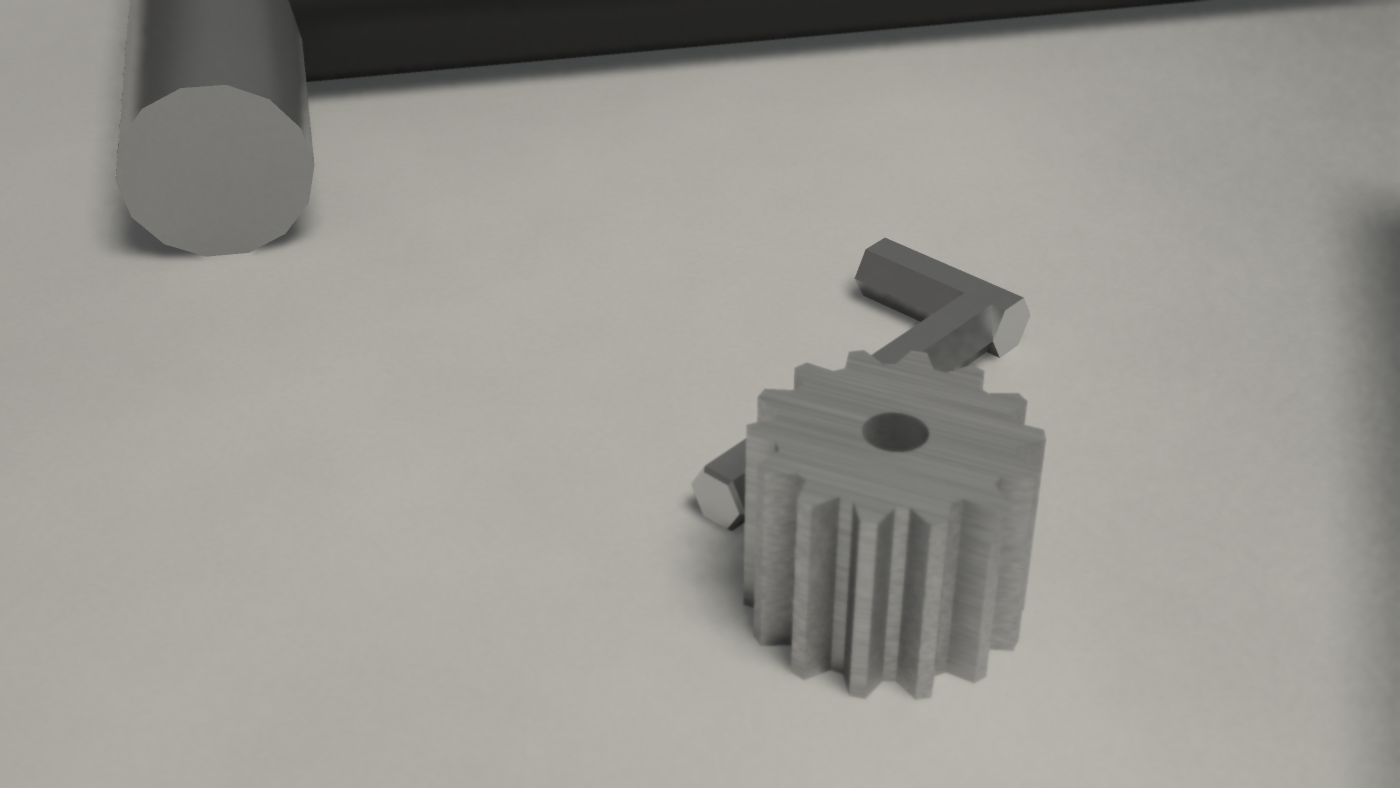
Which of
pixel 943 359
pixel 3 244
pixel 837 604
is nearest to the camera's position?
pixel 837 604

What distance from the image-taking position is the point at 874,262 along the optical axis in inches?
10.18

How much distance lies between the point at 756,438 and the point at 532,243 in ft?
0.29

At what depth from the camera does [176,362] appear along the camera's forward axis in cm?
25.0

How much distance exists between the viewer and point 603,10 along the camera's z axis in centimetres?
30.9

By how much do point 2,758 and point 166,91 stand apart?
0.10 meters

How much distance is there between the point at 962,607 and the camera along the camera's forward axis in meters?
0.20

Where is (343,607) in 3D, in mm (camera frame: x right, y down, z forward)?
(-39, 24, 211)

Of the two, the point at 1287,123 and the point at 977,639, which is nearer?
the point at 977,639

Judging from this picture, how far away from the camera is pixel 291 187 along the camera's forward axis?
0.881ft

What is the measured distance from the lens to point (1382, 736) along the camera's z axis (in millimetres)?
195

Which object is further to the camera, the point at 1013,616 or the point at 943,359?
the point at 943,359

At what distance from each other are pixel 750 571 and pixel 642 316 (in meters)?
0.06

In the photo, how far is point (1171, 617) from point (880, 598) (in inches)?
1.48

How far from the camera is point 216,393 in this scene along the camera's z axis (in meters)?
0.24

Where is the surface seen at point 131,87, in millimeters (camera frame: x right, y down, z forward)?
(-80, -43, 269)

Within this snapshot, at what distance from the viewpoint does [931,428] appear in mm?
199

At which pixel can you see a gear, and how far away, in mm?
[889,521], 188 mm
